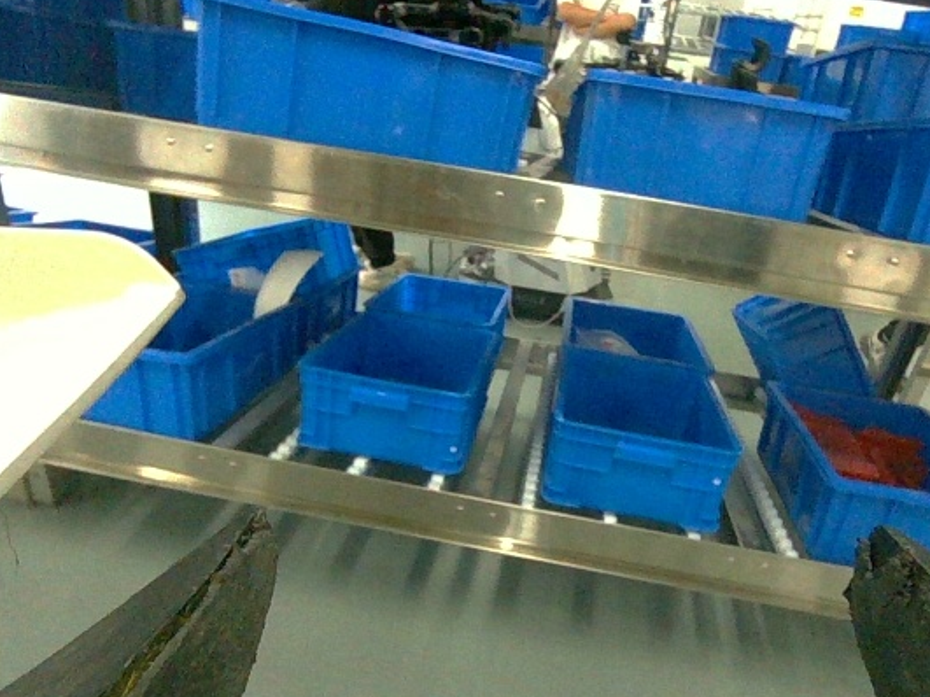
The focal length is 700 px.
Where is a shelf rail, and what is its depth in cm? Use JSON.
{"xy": [452, 510], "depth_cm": 118.0}
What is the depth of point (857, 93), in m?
1.38
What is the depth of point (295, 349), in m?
1.63
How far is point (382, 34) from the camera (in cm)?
88.6
